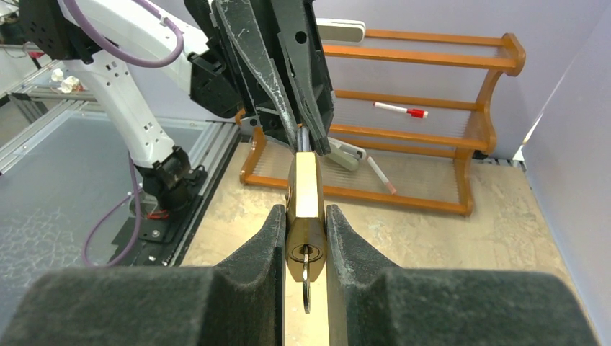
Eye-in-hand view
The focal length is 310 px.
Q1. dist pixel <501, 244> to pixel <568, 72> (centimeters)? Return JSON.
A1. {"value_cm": 37.9}

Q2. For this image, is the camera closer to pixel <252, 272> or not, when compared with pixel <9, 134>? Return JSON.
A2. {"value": true}

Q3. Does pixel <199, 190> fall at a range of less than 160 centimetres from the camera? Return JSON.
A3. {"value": true}

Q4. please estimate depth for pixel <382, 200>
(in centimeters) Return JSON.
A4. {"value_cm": 65.3}

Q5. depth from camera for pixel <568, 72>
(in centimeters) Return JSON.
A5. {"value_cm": 63.0}

